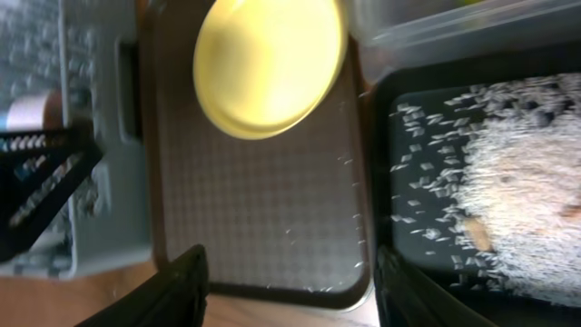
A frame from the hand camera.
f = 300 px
Prompt: I'd like to know the vertical offset, gripper frame, from my fingers' line to the yellow plate at <270, 45>. A rough figure will do.
Response: Approximately 0.05m up.

Prompt: how much further does the gripper need to advance to be level with the yellow plate at <270, 45>
A rough figure will do.
Response: Around 0.28m to go.

Prompt: lateral/vertical alignment correction for the black tray at <418, 86>
A rough figure will do.
Response: Needs 0.11m right and 0.03m up to point at the black tray at <418, 86>.

Prompt: lateral delta fingertips to the brown tray at <259, 199>
A rough figure will do.
Response: It comes to 0.03m left.

Prompt: After a 0.36m push forward along its pointing axis, is the end effector still shy of the black tray at <418, 86>?
Response: no

Prompt: would 0.5m of forward travel leave the gripper short of the brown tray at <259, 199>
Response: no

